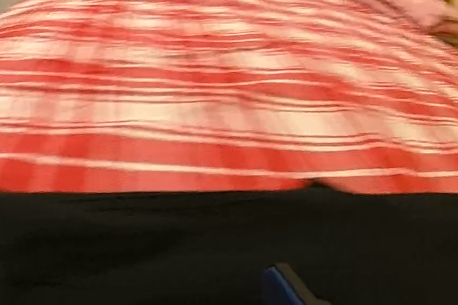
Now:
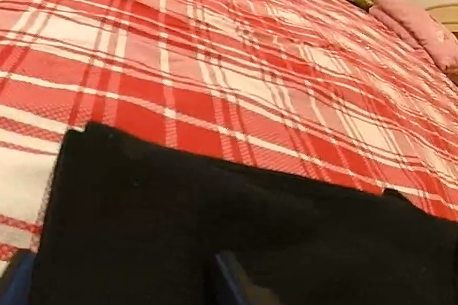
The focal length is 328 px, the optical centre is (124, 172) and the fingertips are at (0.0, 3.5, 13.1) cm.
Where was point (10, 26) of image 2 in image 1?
out of view
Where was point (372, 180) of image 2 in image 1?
[293, 174]
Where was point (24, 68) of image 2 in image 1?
out of view
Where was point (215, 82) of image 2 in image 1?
[117, 118]
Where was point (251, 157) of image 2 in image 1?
[134, 184]
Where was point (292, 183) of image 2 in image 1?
[139, 202]
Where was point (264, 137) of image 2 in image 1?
[156, 160]
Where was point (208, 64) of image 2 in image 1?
[116, 102]
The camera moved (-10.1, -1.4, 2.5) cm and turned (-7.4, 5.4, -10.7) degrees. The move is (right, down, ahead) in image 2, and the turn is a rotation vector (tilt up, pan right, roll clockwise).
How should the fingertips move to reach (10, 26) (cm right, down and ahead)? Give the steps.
Match in image 1: out of view, so can't triangulate
Depth by eye ≈ 23.6 cm
Right of the camera ≈ -9.3 cm
Down from the camera ≈ -11.8 cm
Offset = (right, down, depth) − fingertips = (-9.3, -11.8, 23.6) − (0.0, 3.5, 13.1) = (-9.3, -15.3, 10.5) cm
Between the fingers? no
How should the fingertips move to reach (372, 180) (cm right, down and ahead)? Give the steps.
Match in image 1: (293, 174)
Lens distortion: too large to triangulate
Depth by eye ≈ 23.2 cm
Right of the camera ≈ 22.3 cm
Down from the camera ≈ 0.8 cm
Offset = (right, down, depth) − fingertips = (22.3, 0.8, 23.2) − (0.0, 3.5, 13.1) = (22.3, -2.7, 10.1) cm
Between the fingers? no
